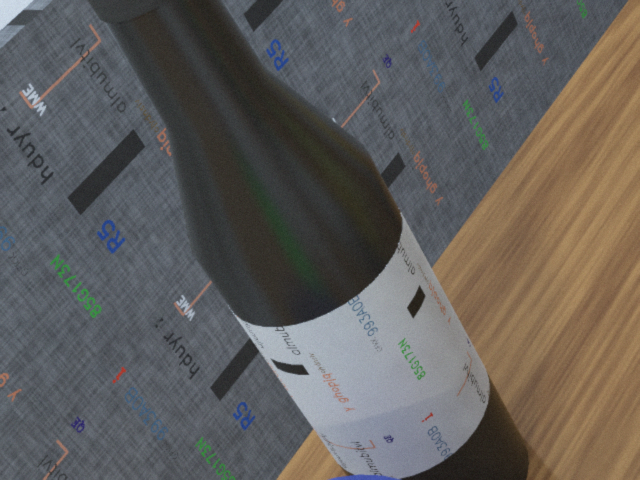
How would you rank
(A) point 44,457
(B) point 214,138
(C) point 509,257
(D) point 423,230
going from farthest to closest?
(D) point 423,230, (A) point 44,457, (C) point 509,257, (B) point 214,138

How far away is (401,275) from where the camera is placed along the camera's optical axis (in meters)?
0.35

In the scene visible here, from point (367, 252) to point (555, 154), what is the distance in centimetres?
22.5

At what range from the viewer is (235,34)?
1.045 ft

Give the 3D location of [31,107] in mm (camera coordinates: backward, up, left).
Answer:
(-674, 74, 161)

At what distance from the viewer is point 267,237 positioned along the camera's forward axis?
33.0cm

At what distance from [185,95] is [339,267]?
6.5 cm

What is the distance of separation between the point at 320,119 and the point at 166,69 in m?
0.05

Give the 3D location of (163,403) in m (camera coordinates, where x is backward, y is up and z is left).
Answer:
(-0.770, -0.104, 0.100)

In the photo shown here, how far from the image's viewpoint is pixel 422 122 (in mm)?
916

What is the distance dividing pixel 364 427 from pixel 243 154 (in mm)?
102

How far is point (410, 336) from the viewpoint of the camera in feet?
1.19

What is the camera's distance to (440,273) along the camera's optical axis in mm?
519

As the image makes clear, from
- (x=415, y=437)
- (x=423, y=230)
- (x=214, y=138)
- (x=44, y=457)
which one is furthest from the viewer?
(x=423, y=230)

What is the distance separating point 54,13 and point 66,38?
0.052 feet

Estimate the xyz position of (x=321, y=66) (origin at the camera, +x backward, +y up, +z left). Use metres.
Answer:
(-0.832, 0.120, -0.001)

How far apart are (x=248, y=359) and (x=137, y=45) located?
20.72 inches

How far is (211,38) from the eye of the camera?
0.31 meters

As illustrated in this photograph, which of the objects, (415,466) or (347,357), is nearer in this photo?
(347,357)

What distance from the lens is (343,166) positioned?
0.34 meters

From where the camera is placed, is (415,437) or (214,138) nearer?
(214,138)

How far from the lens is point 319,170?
33.1 centimetres

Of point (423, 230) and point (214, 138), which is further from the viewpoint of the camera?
point (423, 230)
